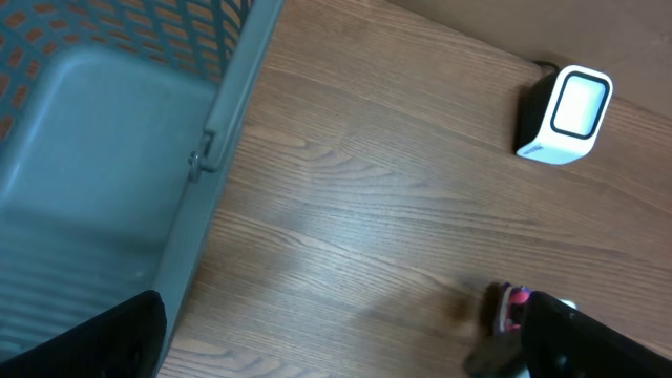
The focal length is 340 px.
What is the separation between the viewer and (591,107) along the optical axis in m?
0.47

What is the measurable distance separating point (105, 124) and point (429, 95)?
1.453 ft

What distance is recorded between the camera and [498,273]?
19.70 inches

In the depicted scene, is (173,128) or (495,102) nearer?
(173,128)

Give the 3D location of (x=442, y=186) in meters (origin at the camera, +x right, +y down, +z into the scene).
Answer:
(0.154, -0.006, 0.502)

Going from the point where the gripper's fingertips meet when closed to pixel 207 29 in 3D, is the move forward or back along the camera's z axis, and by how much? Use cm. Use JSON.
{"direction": "forward", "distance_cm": 23.6}

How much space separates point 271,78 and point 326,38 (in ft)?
0.34

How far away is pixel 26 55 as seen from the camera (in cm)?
36.4

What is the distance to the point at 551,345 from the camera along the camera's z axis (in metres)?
0.08

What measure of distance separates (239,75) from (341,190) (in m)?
0.30

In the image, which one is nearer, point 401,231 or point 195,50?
point 195,50

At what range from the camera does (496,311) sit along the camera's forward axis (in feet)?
1.61

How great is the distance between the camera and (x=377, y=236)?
47.5 centimetres

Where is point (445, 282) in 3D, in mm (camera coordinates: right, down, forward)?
(153, 132, 484)

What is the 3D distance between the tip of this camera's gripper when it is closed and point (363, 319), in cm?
38.9

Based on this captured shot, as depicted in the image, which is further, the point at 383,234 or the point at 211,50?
the point at 383,234

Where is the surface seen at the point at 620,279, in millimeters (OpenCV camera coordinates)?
(448, 142, 536)

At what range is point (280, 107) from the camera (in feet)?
1.56

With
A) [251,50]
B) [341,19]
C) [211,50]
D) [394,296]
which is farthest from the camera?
[341,19]

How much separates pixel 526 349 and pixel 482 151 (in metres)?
0.47

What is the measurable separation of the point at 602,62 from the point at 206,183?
61.7cm

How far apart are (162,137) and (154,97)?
0.05 meters

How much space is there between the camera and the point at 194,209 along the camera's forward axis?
181mm

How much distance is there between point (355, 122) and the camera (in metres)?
0.49

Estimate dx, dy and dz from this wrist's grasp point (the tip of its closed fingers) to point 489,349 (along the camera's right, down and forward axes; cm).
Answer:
(13.3, 10.5, 20.0)

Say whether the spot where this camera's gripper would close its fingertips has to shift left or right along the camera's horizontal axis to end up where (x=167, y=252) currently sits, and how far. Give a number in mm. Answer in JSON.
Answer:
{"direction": "left", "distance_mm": 88}

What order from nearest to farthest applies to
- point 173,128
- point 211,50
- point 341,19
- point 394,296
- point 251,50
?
1. point 251,50
2. point 211,50
3. point 173,128
4. point 394,296
5. point 341,19
